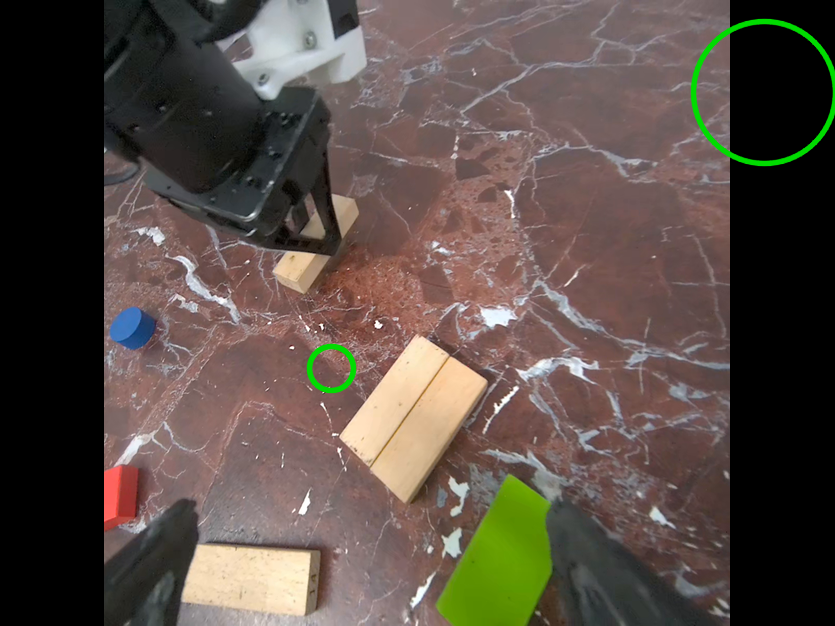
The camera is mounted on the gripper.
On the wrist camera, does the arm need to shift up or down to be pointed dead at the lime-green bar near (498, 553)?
Down

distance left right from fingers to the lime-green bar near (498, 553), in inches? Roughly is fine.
Right by 2 inches

